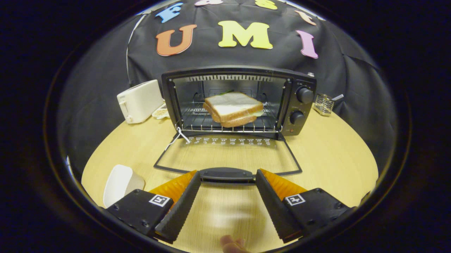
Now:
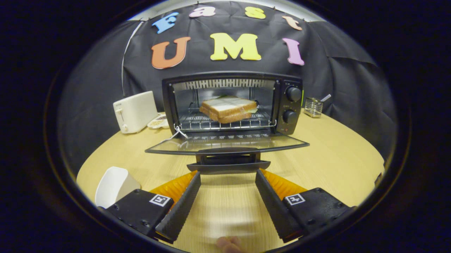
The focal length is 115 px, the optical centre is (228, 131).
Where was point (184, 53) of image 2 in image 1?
[191, 40]
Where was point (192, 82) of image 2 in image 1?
[194, 76]
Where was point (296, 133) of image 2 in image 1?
[301, 133]
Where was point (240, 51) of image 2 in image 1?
[250, 39]
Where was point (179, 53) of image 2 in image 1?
[186, 40]
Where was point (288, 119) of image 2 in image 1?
[295, 121]
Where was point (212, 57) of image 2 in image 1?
[220, 43]
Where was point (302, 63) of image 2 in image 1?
[316, 56]
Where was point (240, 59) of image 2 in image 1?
[250, 47]
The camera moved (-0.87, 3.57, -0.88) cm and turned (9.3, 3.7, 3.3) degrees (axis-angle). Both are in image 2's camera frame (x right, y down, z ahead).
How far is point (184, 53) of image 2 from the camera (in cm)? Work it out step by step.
Same point in image 1: (191, 40)
Lens distortion: too large to triangulate
Depth ~ 58.1 cm
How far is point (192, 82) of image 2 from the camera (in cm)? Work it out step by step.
Same point in image 1: (194, 76)
Lens distortion: too large to triangulate
Depth ~ 21.7 cm
